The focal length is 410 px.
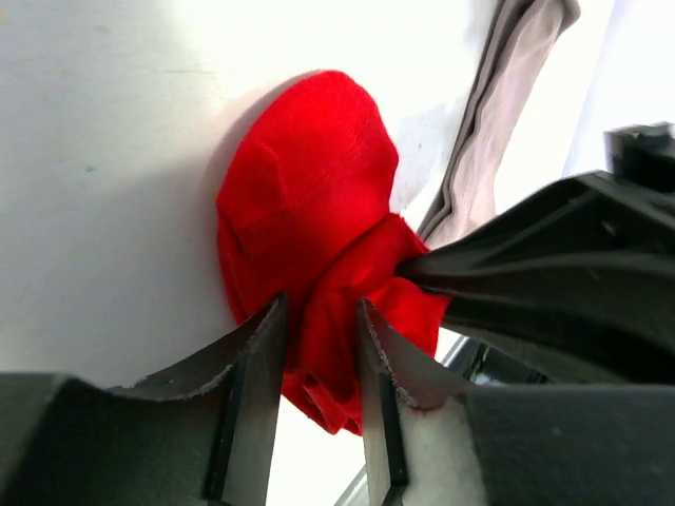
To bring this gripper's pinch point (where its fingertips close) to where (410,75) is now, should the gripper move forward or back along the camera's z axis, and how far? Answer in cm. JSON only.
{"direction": "forward", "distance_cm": 2.4}

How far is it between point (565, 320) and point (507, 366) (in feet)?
1.155

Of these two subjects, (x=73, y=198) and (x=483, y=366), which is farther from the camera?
(x=483, y=366)

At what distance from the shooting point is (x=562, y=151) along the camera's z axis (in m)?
0.511

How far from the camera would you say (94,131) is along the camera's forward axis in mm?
84

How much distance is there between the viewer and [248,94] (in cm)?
11.2

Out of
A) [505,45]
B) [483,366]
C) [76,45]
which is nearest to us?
[76,45]

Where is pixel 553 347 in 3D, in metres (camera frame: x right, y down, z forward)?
(0.068, 0.029, 0.128)

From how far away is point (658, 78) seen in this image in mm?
484

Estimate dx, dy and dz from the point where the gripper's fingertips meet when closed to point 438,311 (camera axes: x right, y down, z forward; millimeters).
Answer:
(44, 3, 6)

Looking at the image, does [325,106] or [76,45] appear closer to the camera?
[76,45]

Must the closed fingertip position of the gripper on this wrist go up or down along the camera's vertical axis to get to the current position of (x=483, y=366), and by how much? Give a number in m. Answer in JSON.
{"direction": "down", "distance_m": 0.106}

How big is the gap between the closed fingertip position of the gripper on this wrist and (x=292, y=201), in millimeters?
40

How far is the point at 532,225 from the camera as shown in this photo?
0.525ft

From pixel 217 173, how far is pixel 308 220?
0.118 ft

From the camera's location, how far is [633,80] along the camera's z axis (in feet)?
1.636

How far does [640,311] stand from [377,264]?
0.087 meters

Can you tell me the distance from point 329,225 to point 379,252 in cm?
2.8

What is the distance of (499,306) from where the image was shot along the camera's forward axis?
0.144 meters

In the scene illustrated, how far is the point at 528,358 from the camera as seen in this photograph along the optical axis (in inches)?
5.44

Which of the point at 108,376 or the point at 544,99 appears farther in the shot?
the point at 544,99

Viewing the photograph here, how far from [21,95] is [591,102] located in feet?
2.065

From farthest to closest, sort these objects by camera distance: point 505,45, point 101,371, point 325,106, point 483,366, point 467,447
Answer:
point 483,366
point 505,45
point 325,106
point 101,371
point 467,447

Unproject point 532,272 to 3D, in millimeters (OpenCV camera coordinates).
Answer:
(59, 5, 123)

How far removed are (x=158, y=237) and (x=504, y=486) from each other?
97 mm

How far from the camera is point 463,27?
0.195 m

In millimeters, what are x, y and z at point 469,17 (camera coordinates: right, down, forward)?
(64, -115, 197)
